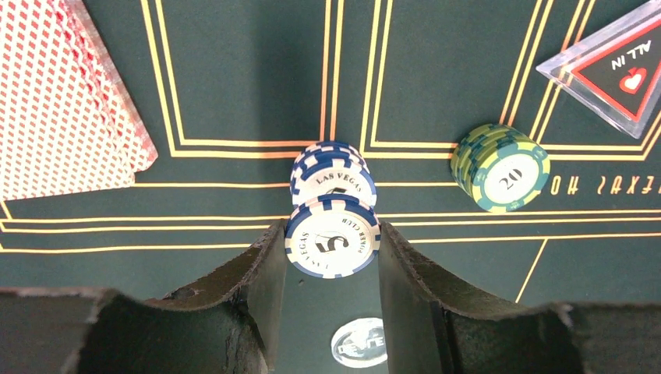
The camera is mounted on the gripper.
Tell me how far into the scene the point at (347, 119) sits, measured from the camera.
In camera coordinates, the point at (347, 119) has a depth of 0.161 metres.
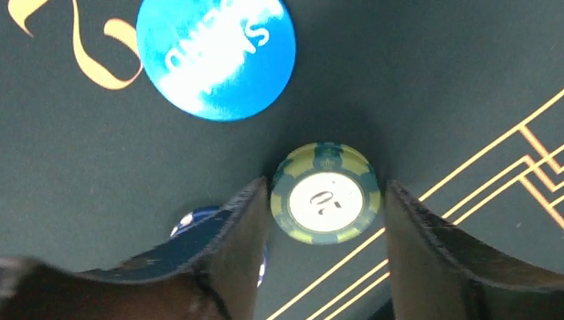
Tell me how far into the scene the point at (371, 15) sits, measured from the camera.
In camera coordinates, the point at (371, 15) has a depth of 0.122 metres.
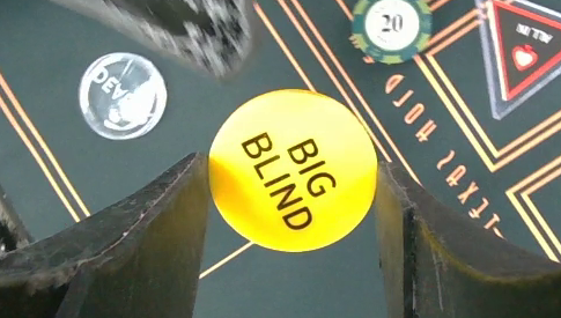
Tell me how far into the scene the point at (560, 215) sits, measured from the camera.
In camera coordinates, the point at (560, 215) has a depth of 0.262 metres.
